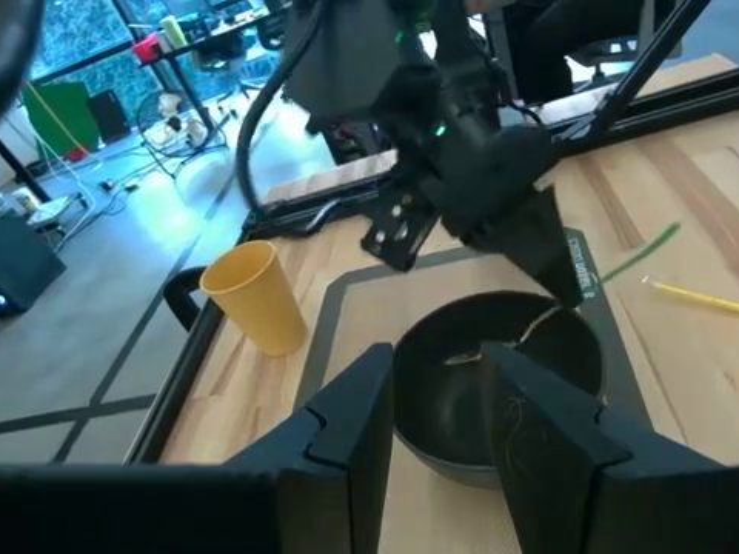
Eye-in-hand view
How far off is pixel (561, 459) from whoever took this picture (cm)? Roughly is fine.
Approximately 7 centimetres.
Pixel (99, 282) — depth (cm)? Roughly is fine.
Approximately 305 centimetres.
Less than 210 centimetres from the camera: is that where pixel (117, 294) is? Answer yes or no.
No.
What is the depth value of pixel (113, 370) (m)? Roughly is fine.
Approximately 2.24 metres.
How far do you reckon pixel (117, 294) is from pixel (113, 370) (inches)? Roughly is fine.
Approximately 28 inches.
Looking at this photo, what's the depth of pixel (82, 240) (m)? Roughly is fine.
Approximately 3.74 metres.
